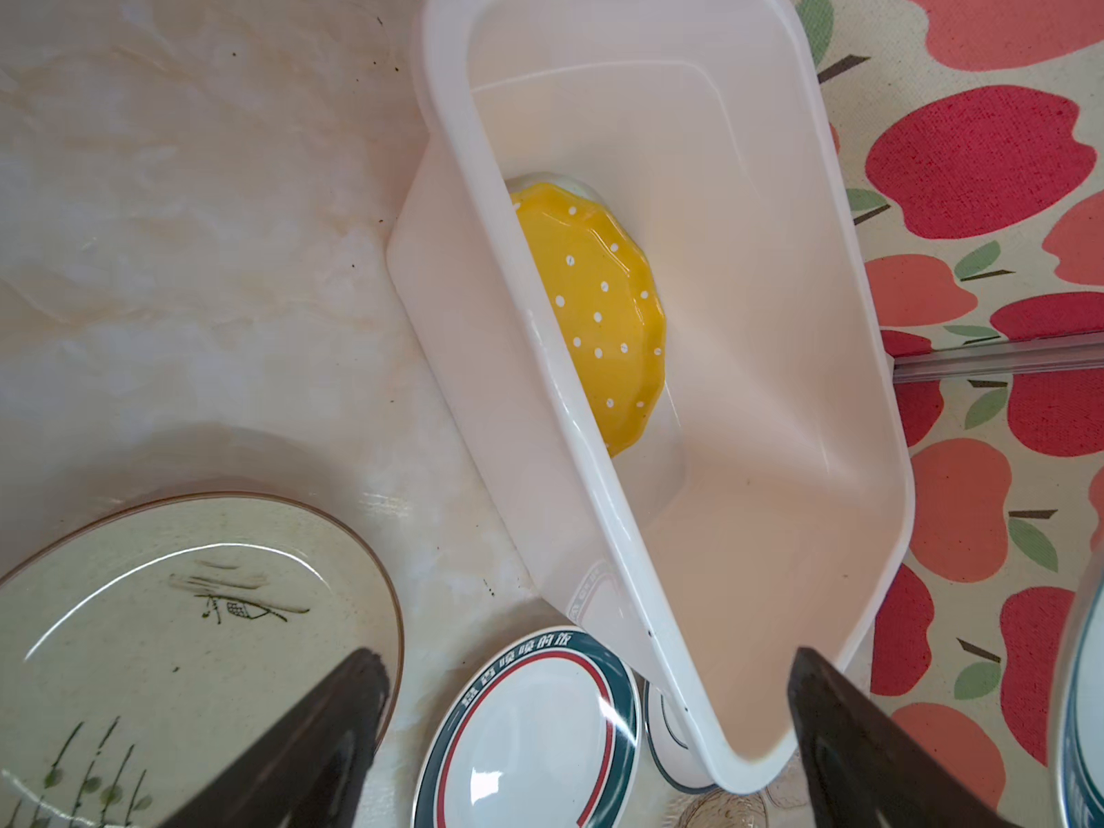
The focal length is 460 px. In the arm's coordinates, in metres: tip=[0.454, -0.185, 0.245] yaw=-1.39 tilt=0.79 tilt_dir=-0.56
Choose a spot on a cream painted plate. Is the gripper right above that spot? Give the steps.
Cream painted plate: at (132, 657)
Spot straight below the gripper: (365, 524)
Error right in the image ≈ -0.099 m
Error up in the image ≈ -0.048 m
Image right, in the arm's axes = (cos(yaw), sin(yaw)) = (cos(-1.39), sin(-1.39)) = (0.180, -0.984)
Image up, in the arm's axes = (-sin(yaw), cos(yaw)) = (0.984, 0.180)
Move = error right × image right + error up × image up = -0.099 × (0.180, -0.984) + (-0.048) × (0.984, 0.180) = (-0.065, 0.089) m
Goal = tip + move = (0.454, -0.185) + (-0.065, 0.089) = (0.389, -0.096) m
Length of the move = √((-0.065)² + 0.089²) = 0.110 m
Lined up (within 0.02 m)? 0.110 ≥ 0.02, so no
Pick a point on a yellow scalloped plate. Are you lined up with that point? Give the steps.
Yellow scalloped plate: at (592, 263)
Spot straight below the gripper: (365, 524)
Error right in the image ≈ 0.150 m
Error up in the image ≈ 0.177 m
Image right, in the arm's axes = (cos(yaw), sin(yaw)) = (cos(-1.39), sin(-1.39)) = (0.180, -0.984)
Image up, in the arm's axes = (-sin(yaw), cos(yaw)) = (0.984, 0.180)
Move = error right × image right + error up × image up = 0.150 × (0.180, -0.984) + 0.177 × (0.984, 0.180) = (0.201, -0.116) m
Goal = tip + move = (0.454, -0.185) + (0.201, -0.116) = (0.655, -0.301) m
Length of the move = √(0.201² + (-0.116)²) = 0.232 m
Lined up (within 0.02 m)? 0.232 ≥ 0.02, so no
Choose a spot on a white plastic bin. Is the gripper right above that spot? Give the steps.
White plastic bin: at (716, 547)
Spot straight below the gripper: (365, 524)
Error right in the image ≈ 0.246 m
Error up in the image ≈ -0.030 m
Image right, in the arm's axes = (cos(yaw), sin(yaw)) = (cos(-1.39), sin(-1.39)) = (0.180, -0.984)
Image up, in the arm's axes = (-sin(yaw), cos(yaw)) = (0.984, 0.180)
Move = error right × image right + error up × image up = 0.246 × (0.180, -0.984) + (-0.030) × (0.984, 0.180) = (0.015, -0.247) m
Goal = tip + move = (0.454, -0.185) + (0.015, -0.247) = (0.469, -0.432) m
Length of the move = √(0.015² + (-0.247)²) = 0.247 m
Lined up (within 0.02 m)? 0.247 ≥ 0.02, so no
